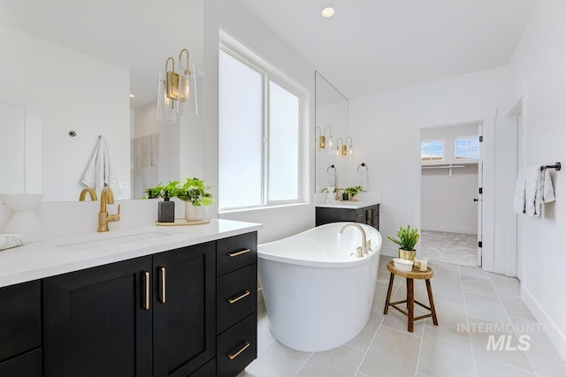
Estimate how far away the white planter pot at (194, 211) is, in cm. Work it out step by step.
Opposite edges: (184, 211), (206, 211)
Actual span ≈ 14.9 cm
Span in pixels = 206 - 184 = 22 px
Focal length ≈ 240 px
Distance from the camera = focal length · actual span / span in pixels = 240 · 14.9 / 22 = 162.5 cm
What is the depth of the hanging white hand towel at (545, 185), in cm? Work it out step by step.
Opposite edges: (540, 168), (540, 206)
Actual span ≈ 28.0 cm
Span in pixels = 206 - 168 = 38 px
Distance from the camera = focal length · actual span / span in pixels = 240 · 28.0 / 38 = 176.8 cm
